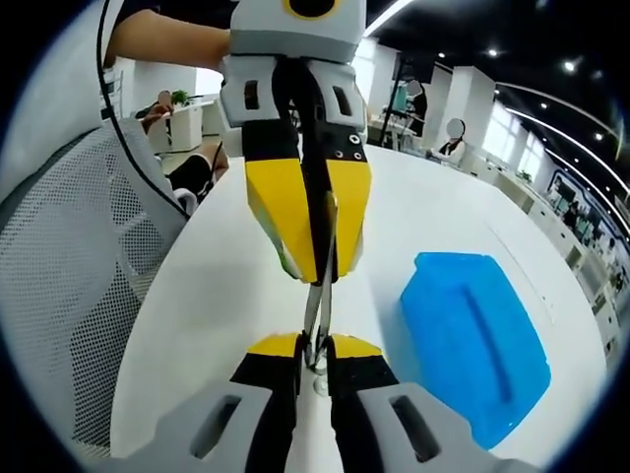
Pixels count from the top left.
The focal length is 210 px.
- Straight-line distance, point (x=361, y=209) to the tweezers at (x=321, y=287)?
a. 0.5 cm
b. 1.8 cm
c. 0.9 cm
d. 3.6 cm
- d
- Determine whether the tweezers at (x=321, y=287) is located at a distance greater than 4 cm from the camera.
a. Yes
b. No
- a
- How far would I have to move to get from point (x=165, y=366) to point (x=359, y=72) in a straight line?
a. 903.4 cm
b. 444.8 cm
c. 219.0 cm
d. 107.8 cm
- b
